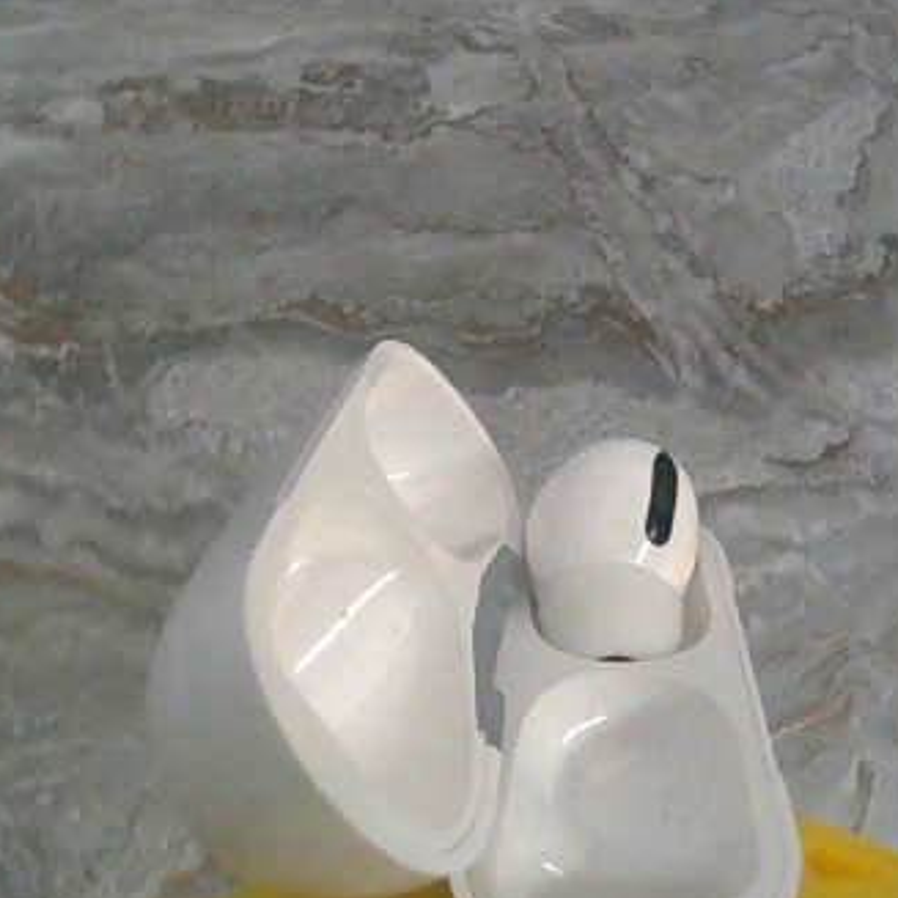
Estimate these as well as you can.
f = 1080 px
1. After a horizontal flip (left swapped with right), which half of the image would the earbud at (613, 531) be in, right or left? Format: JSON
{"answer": "left"}
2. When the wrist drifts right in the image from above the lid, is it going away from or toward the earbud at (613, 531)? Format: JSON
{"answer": "toward"}
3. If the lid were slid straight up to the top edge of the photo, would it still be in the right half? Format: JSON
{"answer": "no"}
